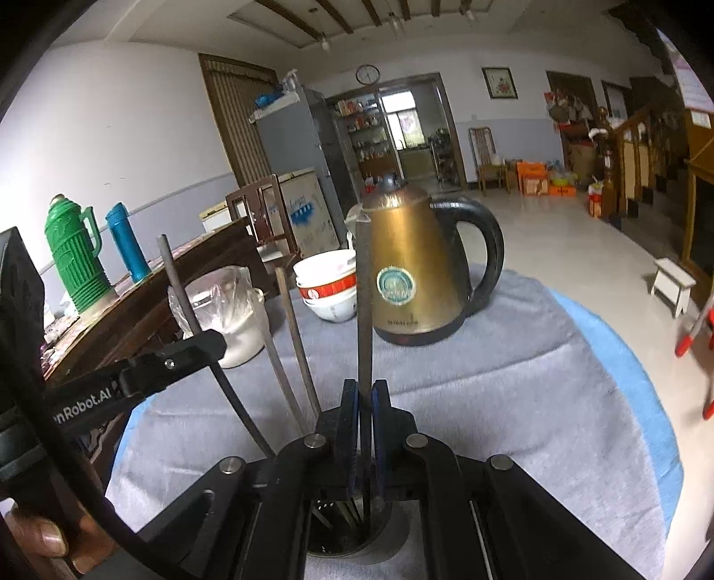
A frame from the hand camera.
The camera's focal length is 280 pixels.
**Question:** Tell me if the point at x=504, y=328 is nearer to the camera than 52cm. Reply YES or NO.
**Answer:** YES.

